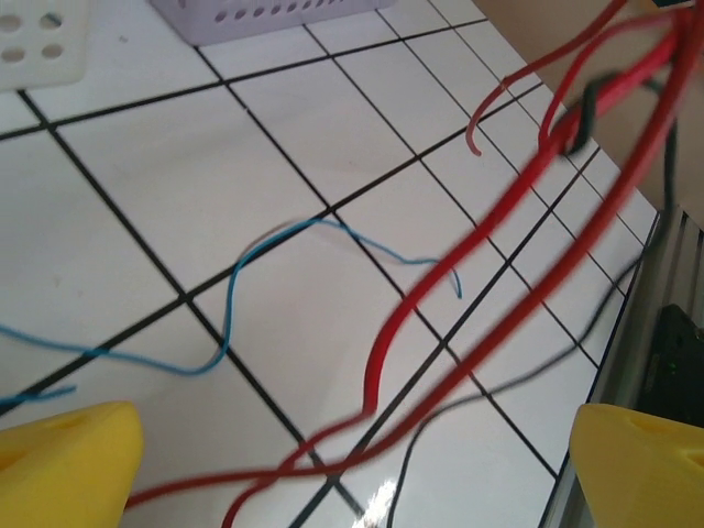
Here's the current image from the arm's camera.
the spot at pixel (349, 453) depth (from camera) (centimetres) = 19
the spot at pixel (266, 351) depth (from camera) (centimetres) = 19
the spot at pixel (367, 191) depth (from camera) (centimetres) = 27
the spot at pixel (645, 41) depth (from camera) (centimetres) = 48
